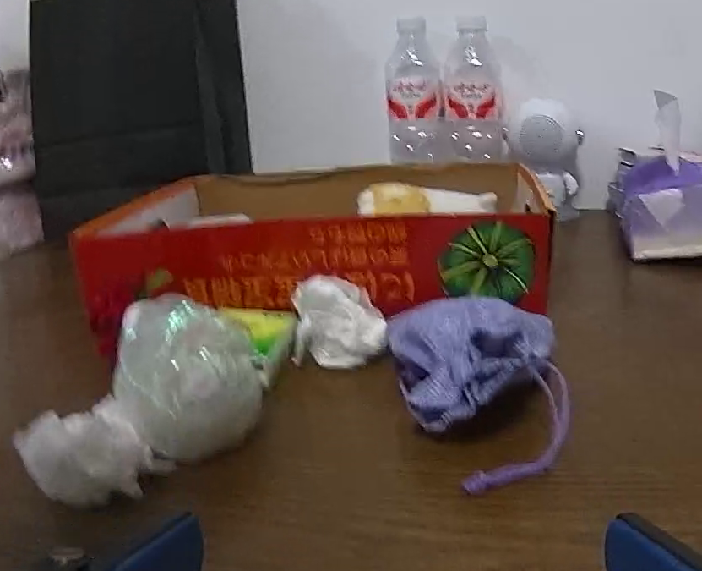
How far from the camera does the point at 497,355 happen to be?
248 millimetres

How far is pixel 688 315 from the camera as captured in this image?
0.38 m

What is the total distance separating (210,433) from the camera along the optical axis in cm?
25.8

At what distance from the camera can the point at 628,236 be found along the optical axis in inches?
19.50

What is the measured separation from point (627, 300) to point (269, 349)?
0.25 metres

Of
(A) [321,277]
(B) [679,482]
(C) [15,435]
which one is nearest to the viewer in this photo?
(B) [679,482]

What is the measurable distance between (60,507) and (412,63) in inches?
22.45

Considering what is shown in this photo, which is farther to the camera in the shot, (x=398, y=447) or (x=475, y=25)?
(x=475, y=25)

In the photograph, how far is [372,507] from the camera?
0.23 m

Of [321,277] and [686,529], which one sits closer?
[686,529]

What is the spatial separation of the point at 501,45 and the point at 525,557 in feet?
2.01

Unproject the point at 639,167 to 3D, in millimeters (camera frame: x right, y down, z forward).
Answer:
(265, -116, 536)

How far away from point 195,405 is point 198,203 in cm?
41.0

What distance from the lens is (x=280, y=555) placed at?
206 millimetres

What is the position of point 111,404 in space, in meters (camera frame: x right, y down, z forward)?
(-0.103, 0.048, 0.253)

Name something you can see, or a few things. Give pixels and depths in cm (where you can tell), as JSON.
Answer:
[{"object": "purple drawstring pouch", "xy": [465, 360], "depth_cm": 25.0}, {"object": "red cardboard box", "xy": [312, 259], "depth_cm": 39.0}, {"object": "green-yellow packet", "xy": [262, 339]}, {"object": "tissue pack", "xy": [680, 208], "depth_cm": 45.8}, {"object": "crumpled white wad", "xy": [338, 322], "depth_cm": 34.2}, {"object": "yellow-and-white plush toy", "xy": [397, 200]}]

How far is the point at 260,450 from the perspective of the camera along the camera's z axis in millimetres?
271

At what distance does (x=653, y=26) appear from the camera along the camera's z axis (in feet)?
2.04
